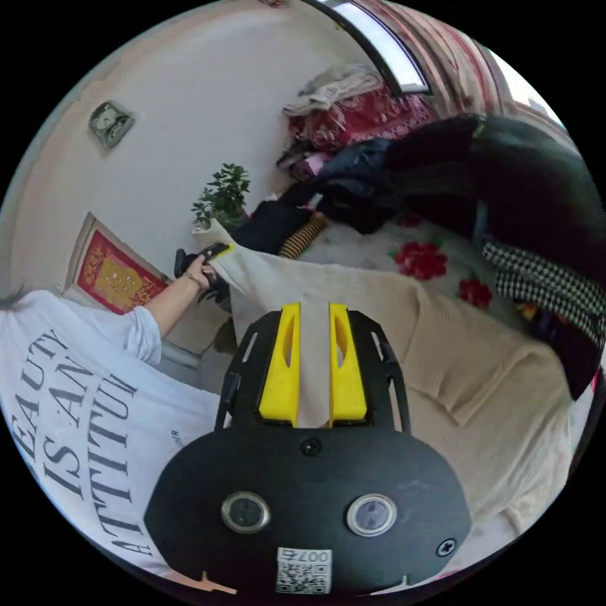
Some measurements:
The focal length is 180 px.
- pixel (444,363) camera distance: 29cm
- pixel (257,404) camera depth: 6cm
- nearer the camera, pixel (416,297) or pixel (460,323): pixel (460,323)
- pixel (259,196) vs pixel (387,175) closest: pixel (387,175)
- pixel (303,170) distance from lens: 119cm
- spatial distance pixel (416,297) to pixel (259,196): 168cm
